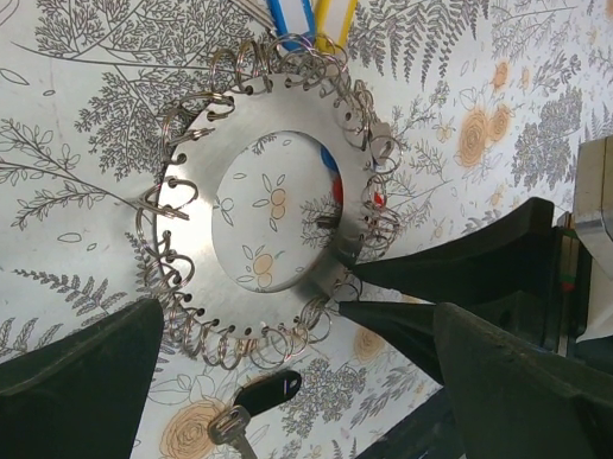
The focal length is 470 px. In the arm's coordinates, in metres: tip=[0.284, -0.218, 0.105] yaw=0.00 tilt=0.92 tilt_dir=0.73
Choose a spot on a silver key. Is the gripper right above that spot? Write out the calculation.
Silver key: pixel (227, 428)
Going straight down, the gripper lands at: (164, 250)
Error right in the picture: about 0.028 m
Error up in the picture: about -0.112 m
Picture right, in the arm's axes = (cos(yaw), sin(yaw)) = (cos(0.00), sin(0.00)) = (1.000, 0.000)
Picture up, in the arm's axes = (-sin(yaw), cos(yaw)) = (0.000, 1.000)
Move = error right * picture right + error up * picture up = 0.028 * (1.000, 0.000) + (-0.112) * (0.000, 1.000) = (0.028, -0.112) m
New position = tip + move = (0.284, -0.218) + (0.028, -0.112) = (0.312, -0.330) m
Distance to move = sqrt(0.028^2 + (-0.112)^2) = 0.115 m
Lined up (within 0.02 m)? 0.115 >= 0.02, so no
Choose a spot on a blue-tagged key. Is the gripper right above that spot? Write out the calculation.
Blue-tagged key: pixel (288, 16)
Going straight down, the gripper lands at: (164, 250)
Error right in the picture: about 0.068 m
Error up in the picture: about 0.102 m
Picture right, in the arm's axes = (cos(yaw), sin(yaw)) = (cos(0.00), sin(0.00)) = (1.000, 0.000)
Picture up, in the arm's axes = (-sin(yaw), cos(yaw)) = (0.000, 1.000)
Move = error right * picture right + error up * picture up = 0.068 * (1.000, 0.000) + 0.102 * (0.000, 1.000) = (0.068, 0.102) m
New position = tip + move = (0.284, -0.218) + (0.068, 0.102) = (0.352, -0.116) m
Distance to move = sqrt(0.068^2 + 0.102^2) = 0.123 m
Lined up (within 0.02 m)? 0.123 >= 0.02, so no
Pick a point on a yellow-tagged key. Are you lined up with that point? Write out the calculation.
Yellow-tagged key: pixel (335, 12)
Going straight down, the gripper lands at: (164, 250)
Error right in the picture: about 0.100 m
Error up in the picture: about 0.108 m
Picture right, in the arm's axes = (cos(yaw), sin(yaw)) = (cos(0.00), sin(0.00)) = (1.000, 0.000)
Picture up, in the arm's axes = (-sin(yaw), cos(yaw)) = (0.000, 1.000)
Move = error right * picture right + error up * picture up = 0.100 * (1.000, 0.000) + 0.108 * (0.000, 1.000) = (0.100, 0.108) m
New position = tip + move = (0.284, -0.218) + (0.100, 0.108) = (0.384, -0.110) m
Distance to move = sqrt(0.100^2 + 0.108^2) = 0.147 m
Lined up (within 0.02 m)? 0.147 >= 0.02, so no
